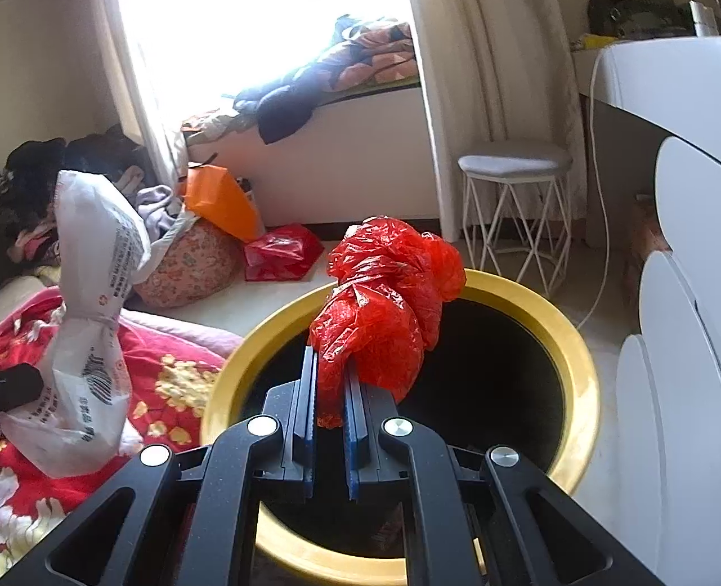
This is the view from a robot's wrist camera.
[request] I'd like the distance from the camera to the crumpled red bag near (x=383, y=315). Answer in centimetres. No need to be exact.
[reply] Roughly 12cm.
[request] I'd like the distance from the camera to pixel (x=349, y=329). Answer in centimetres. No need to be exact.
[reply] Roughly 12cm.
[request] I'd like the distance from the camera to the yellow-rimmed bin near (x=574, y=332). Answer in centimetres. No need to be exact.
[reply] Roughly 21cm.
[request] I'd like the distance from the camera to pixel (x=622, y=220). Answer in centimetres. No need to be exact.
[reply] Roughly 97cm.
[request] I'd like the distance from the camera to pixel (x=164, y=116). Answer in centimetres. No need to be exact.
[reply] Roughly 148cm.
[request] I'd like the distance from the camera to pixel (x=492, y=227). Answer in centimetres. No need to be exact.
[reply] Roughly 89cm.
